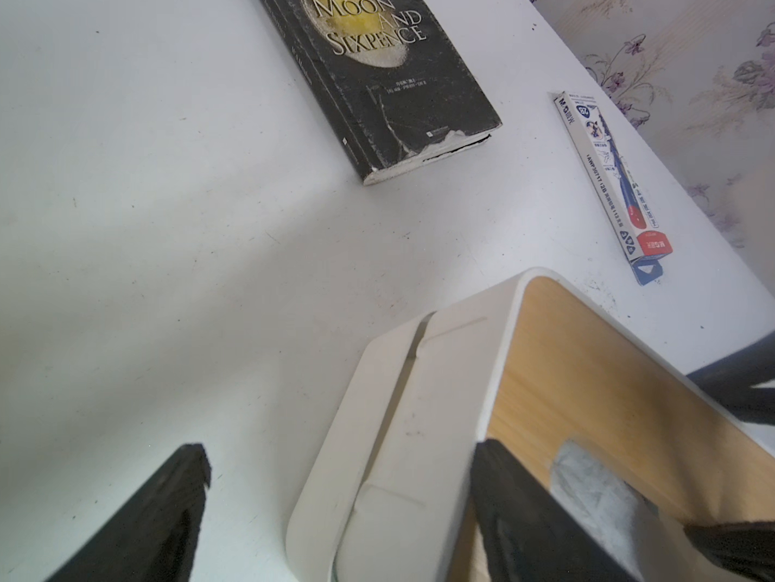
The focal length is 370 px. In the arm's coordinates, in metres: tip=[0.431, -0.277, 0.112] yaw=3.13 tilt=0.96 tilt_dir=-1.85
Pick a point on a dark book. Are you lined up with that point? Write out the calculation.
Dark book: pixel (407, 110)
Spot straight below the gripper: (270, 448)
Offset right in the image ≈ 0.086 m
Offset up in the image ≈ 0.220 m
Image right, in the arm's axes = (cos(yaw), sin(yaw)) = (cos(3.13), sin(3.13)) = (-1.000, 0.012)
Image up, in the arm's axes = (-sin(yaw), cos(yaw)) = (-0.012, -1.000)
Move = offset right × image right + offset up × image up = 0.086 × (-1.000, 0.012) + 0.220 × (-0.012, -1.000) = (-0.089, -0.219) m
New position = tip + move = (0.431, -0.277) + (-0.089, -0.219) = (0.342, -0.496) m
Distance to move = √((-0.089)² + (-0.219)²) = 0.236 m
Lined up (within 0.02 m)? 0.236 ≥ 0.02, so no
